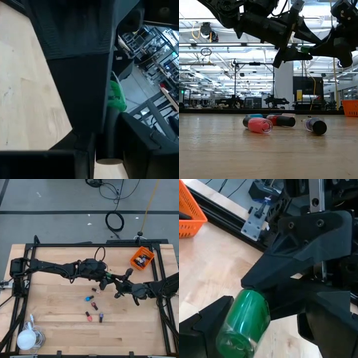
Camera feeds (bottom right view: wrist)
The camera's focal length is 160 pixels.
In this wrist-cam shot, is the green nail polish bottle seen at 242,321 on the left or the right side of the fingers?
Left

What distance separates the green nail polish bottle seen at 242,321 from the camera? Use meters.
0.073 meters

